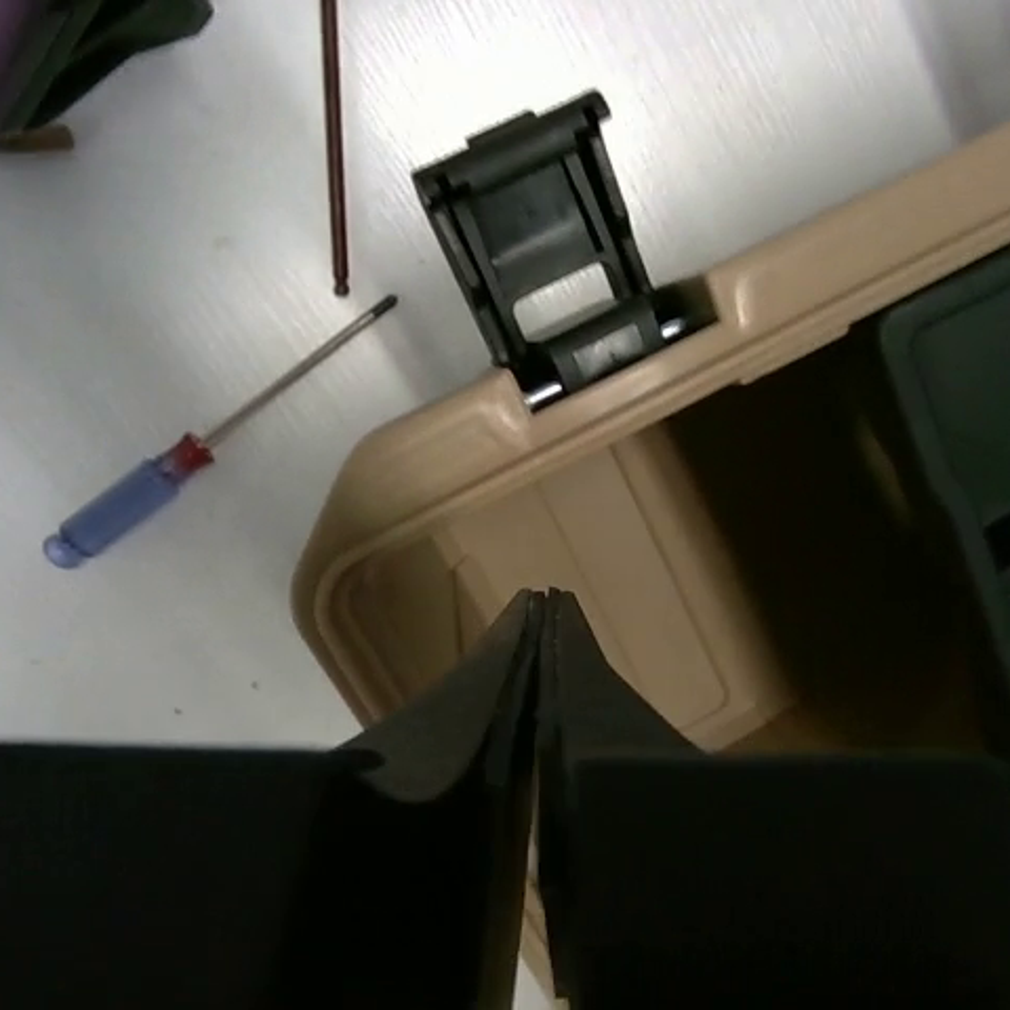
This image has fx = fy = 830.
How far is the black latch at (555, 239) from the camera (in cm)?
20.1
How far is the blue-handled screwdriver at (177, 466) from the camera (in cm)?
33.1
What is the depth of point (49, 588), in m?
0.338
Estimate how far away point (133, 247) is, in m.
0.316
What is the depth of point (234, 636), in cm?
35.6
